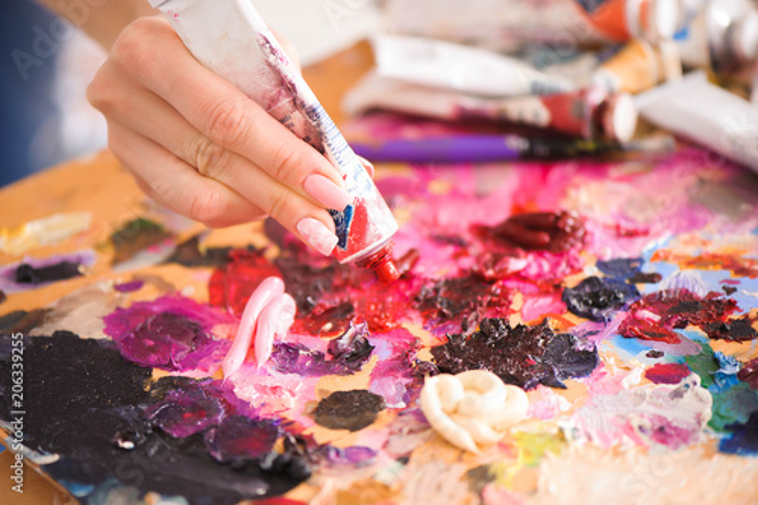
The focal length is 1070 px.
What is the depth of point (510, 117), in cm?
44.5
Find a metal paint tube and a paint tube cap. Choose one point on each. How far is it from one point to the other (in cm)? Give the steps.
Metal paint tube: at (520, 111), depth ≈ 44.1 cm
Paint tube cap: at (619, 117), depth ≈ 42.0 cm
Gap across the image ≈ 3.6 cm
Depth gap = 44.1 − 42.0 = 2.1 cm
Straight-line distance = √(gap across the image² + depth gap²) = √(3.6² + 2.1²) = 4.2 cm
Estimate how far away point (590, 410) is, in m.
0.292
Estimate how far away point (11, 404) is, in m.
0.313
